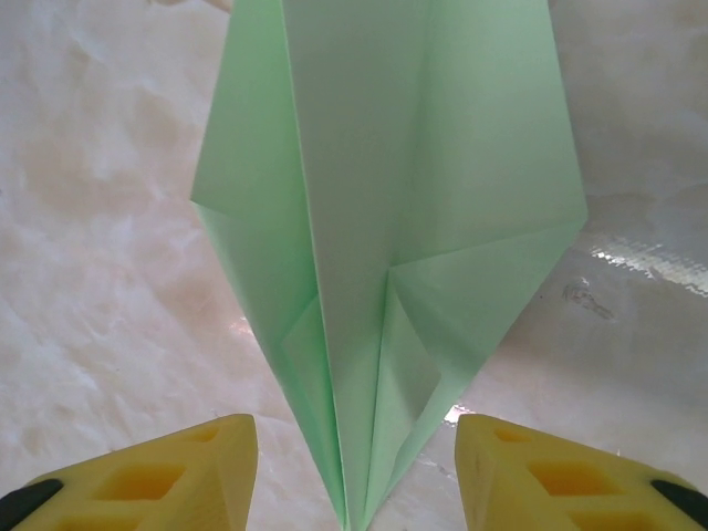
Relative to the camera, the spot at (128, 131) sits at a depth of 0.16 m.
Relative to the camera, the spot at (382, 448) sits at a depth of 0.12 m.
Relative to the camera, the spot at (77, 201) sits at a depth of 0.17 m.
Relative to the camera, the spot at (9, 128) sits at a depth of 0.18 m.
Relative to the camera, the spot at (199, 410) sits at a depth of 0.17 m.
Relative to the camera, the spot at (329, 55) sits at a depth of 0.09 m.
